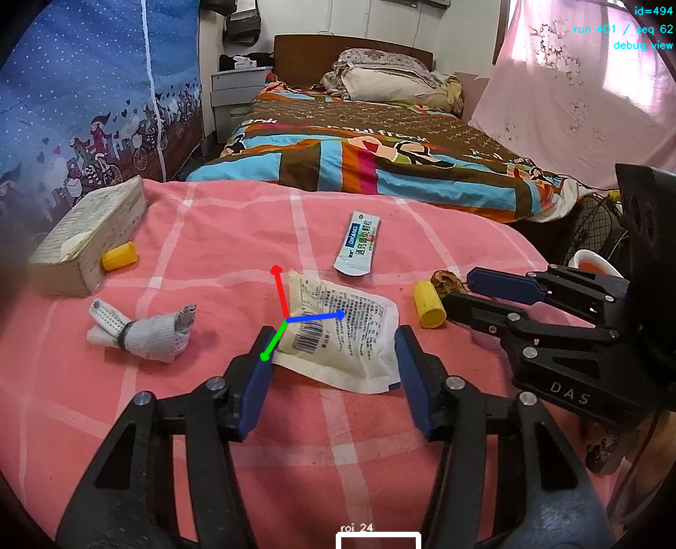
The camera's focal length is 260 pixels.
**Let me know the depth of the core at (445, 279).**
162 millimeters

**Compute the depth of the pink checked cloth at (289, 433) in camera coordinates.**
91 millimeters

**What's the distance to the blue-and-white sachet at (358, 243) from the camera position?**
182 millimeters

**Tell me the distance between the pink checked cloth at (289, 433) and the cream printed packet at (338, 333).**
52 millimeters

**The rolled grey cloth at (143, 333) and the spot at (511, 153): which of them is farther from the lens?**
the spot at (511, 153)

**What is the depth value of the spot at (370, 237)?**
186 millimeters

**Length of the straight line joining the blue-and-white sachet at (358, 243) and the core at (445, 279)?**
66 millimeters

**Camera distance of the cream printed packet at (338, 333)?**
120 millimeters

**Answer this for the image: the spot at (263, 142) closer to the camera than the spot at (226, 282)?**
nope

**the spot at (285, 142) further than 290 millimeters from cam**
yep

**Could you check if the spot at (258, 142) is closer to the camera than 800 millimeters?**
yep

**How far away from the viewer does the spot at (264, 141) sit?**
631 millimeters

